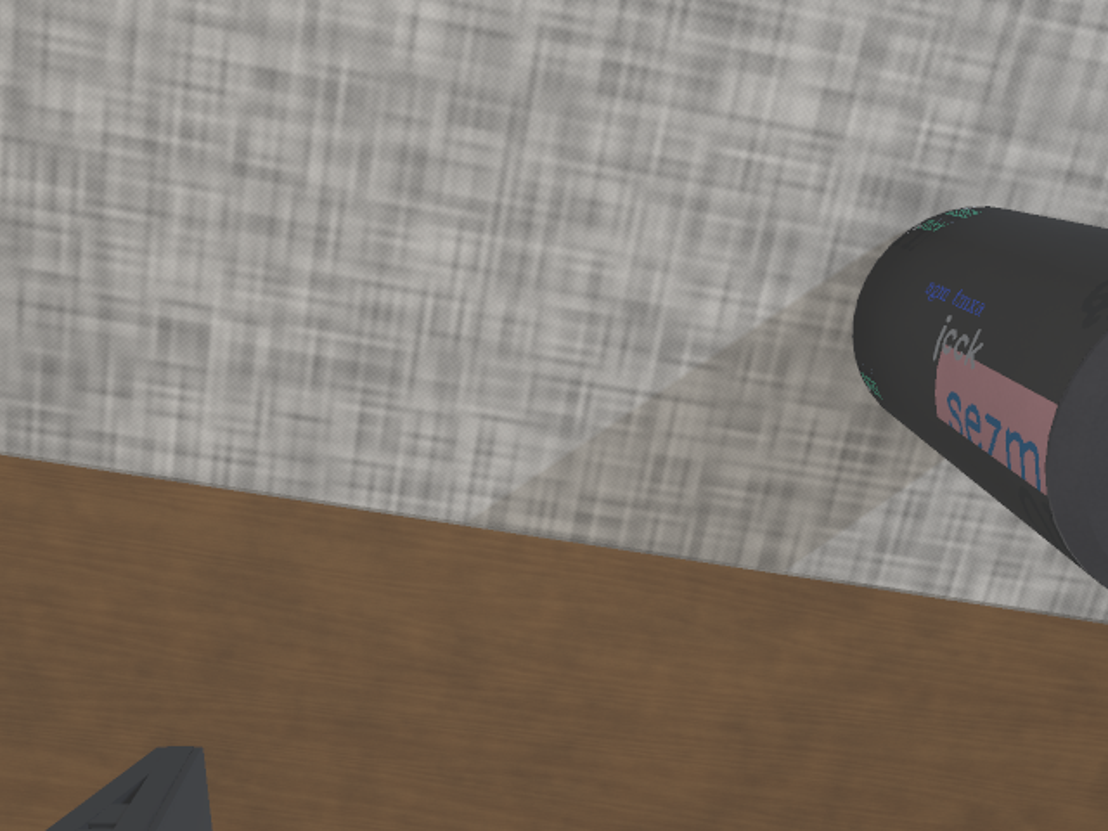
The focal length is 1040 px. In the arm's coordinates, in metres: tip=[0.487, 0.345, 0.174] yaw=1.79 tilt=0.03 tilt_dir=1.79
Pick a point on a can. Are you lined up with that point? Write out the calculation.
Can: pixel (1101, 393)
Going straight down, the gripper lands at: (586, 372)
Gap right in the image ≈ 0.081 m
Gap up in the image ≈ 0.025 m, after correcting for the viewing angle (in raw pixels, the point is below the landing spot)
Image right, in the arm's axes = (cos(yaw), sin(yaw)) = (cos(1.79), sin(1.79)) = (-0.217, 0.976)
Image up, in the arm's axes = (-sin(yaw), cos(yaw)) = (-0.976, -0.217)
Move = gap right × image right + gap up × image up = 0.081 × (-0.217, 0.976) + 0.025 × (-0.976, -0.217) = (-0.042, 0.074) m
Goal = tip + move = (0.487, 0.345) + (-0.042, 0.074) = (0.445, 0.419) m
Distance to move = √((-0.042)² + 0.074²) = 0.085 m
Lined up (within 0.02 m)? 0.085 ≥ 0.02, so no
